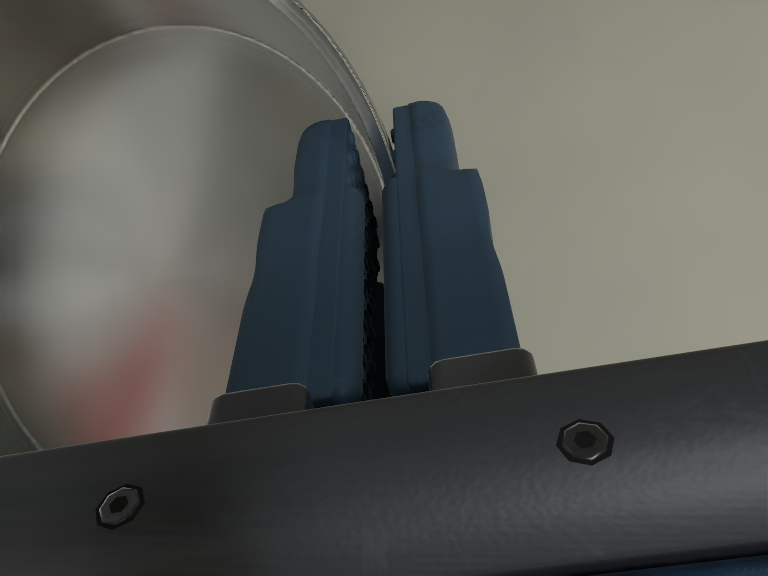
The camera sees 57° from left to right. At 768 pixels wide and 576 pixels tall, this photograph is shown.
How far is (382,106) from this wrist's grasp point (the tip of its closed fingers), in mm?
142

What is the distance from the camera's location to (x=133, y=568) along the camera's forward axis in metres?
0.061

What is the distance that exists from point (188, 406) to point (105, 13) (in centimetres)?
10.1

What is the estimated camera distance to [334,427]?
68 millimetres

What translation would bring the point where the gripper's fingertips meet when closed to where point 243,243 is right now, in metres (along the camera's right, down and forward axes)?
(-0.035, 0.014, 0.023)

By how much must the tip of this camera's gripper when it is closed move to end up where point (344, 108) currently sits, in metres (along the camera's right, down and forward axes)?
(-0.009, -0.016, 0.013)

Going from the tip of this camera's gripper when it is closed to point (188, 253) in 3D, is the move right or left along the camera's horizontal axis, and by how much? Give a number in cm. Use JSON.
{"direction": "left", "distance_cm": 5.0}

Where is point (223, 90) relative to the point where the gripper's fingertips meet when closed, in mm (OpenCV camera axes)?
(-40, -24, 24)

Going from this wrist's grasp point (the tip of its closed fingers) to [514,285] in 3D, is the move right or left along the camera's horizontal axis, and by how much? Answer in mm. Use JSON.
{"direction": "right", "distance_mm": 43}

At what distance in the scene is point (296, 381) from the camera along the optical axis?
0.286ft

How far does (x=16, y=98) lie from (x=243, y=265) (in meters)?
0.081

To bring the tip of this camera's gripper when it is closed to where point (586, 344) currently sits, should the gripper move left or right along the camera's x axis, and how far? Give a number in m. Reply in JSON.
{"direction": "right", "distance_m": 0.062}

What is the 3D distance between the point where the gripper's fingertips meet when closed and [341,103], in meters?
0.024

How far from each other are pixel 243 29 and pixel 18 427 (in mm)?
125

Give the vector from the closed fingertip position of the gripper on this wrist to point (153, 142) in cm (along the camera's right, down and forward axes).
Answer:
(-6.0, -1.2, 3.1)

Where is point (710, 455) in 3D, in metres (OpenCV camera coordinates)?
(0.027, 0.014, 0.058)

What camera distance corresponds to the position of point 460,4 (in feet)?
0.945

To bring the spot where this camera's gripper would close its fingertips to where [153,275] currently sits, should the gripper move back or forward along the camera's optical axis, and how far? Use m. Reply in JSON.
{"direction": "forward", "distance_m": 0.032}

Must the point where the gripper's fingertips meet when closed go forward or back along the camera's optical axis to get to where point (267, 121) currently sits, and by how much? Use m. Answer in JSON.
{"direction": "forward", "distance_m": 0.020}

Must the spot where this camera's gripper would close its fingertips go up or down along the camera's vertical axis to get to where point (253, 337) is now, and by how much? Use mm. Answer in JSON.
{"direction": "down", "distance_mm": 32}
